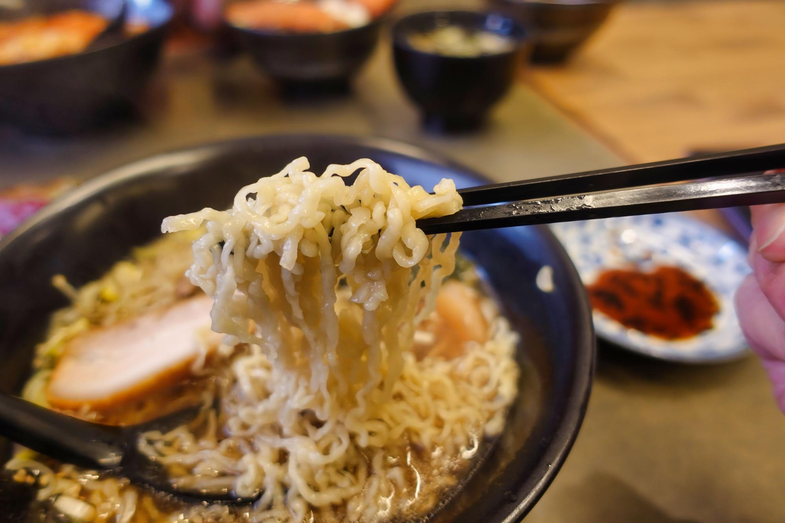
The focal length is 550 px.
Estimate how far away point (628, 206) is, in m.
0.128
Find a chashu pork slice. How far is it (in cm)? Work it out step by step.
Pixel: (132, 356)
Edge pixels: (47, 395), (209, 321)
Span in the image = √((209 - 47)² + (395 - 321)²) = 178 px
Actual span ≈ 6.0 cm
Distance = focal length × actual span / span in the image = 550 × 6.0 / 178 = 18.5 cm
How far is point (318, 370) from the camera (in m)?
0.155
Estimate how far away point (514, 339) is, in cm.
18.8
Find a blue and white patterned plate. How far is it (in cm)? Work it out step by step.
Pixel: (665, 251)
Edge pixels: (552, 225), (747, 348)
Span in the image = √((747 - 552)² + (348 - 225)²) = 231 px
Actual span ≈ 9.6 cm
Distance = focal length × actual span / span in the image = 550 × 9.6 / 231 = 22.9 cm
